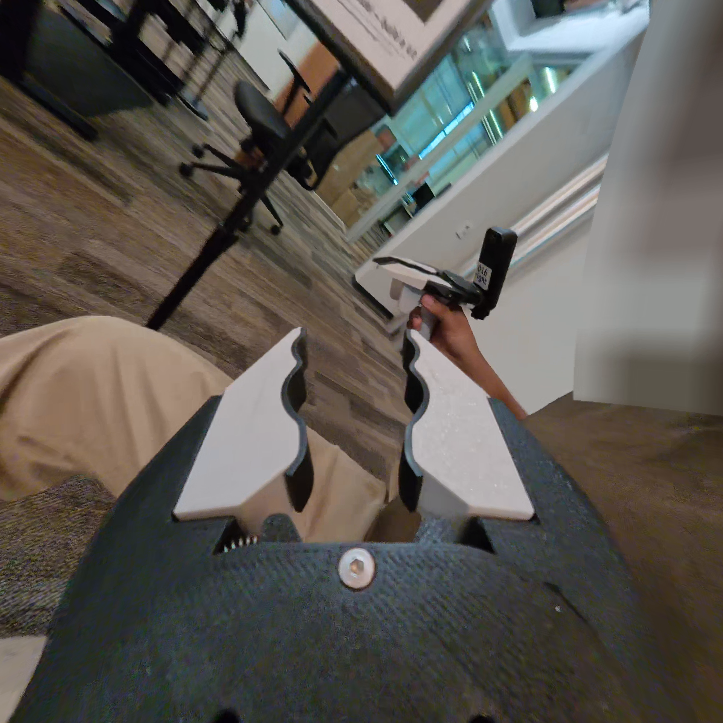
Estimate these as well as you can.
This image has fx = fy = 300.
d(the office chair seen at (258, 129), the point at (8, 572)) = 186 cm
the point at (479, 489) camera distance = 7 cm
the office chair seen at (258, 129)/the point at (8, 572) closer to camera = the point at (8, 572)
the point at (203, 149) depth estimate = 194 cm
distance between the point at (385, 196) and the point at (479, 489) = 392 cm
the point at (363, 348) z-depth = 231 cm
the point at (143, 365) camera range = 32 cm
